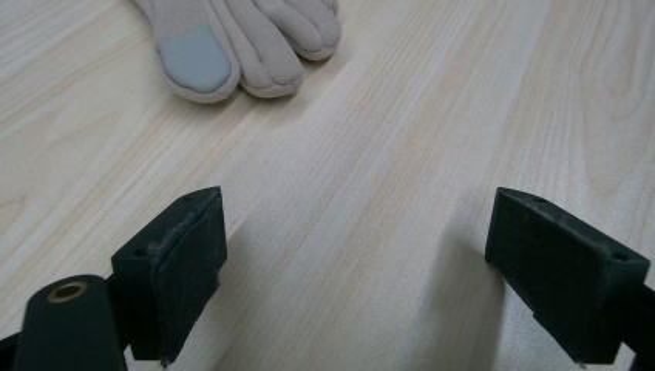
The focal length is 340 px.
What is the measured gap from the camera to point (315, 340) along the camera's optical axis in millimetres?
92

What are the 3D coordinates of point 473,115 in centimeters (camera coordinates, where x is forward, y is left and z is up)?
(12.9, -5.7, 2.7)

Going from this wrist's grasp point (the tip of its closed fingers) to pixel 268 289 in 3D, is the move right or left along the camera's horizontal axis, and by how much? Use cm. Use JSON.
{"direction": "left", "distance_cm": 2.8}

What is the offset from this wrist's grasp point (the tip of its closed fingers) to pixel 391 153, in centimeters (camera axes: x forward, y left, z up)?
(0.8, -1.3, 1.8)

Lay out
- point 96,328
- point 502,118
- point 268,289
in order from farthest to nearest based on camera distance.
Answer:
point 502,118 > point 268,289 > point 96,328

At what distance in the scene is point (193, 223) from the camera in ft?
0.24

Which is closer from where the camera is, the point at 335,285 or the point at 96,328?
the point at 96,328

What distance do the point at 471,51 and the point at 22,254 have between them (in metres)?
0.18

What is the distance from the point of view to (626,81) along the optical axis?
13.8 centimetres

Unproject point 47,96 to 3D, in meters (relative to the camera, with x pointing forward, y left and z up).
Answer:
(0.132, 0.111, 0.035)

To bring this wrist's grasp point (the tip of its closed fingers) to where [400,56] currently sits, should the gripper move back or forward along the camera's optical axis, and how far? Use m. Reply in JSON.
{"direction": "forward", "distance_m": 0.032}

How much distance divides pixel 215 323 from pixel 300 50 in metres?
0.10

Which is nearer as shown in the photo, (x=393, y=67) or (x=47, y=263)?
(x=47, y=263)

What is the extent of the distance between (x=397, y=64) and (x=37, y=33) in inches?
6.36

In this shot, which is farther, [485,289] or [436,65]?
[436,65]

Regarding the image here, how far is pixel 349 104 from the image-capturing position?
13.1 cm

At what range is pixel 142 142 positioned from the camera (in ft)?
0.40

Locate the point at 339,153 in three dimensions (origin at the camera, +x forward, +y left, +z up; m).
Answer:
(0.120, -0.005, 0.011)

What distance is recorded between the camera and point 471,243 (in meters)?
0.10

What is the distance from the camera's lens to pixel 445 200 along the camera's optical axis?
112 mm

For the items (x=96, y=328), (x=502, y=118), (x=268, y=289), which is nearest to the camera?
(x=96, y=328)

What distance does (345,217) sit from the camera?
0.11 m

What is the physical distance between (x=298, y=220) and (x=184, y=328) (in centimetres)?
4.8

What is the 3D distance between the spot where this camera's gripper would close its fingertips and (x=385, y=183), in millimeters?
12

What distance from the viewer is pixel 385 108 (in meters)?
0.13

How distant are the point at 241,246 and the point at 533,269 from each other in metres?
0.08

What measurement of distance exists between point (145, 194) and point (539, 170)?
137 mm
